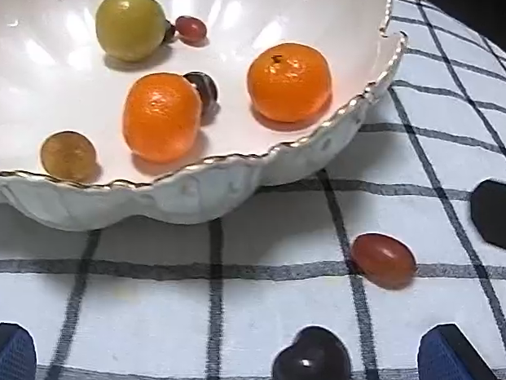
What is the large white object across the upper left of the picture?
A bowl

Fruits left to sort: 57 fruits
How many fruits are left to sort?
57 fruits

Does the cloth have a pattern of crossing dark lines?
Yes, it does

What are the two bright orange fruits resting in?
The two orange fruits are in the white bowl.

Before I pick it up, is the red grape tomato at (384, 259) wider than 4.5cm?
no

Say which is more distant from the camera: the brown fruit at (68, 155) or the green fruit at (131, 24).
the green fruit

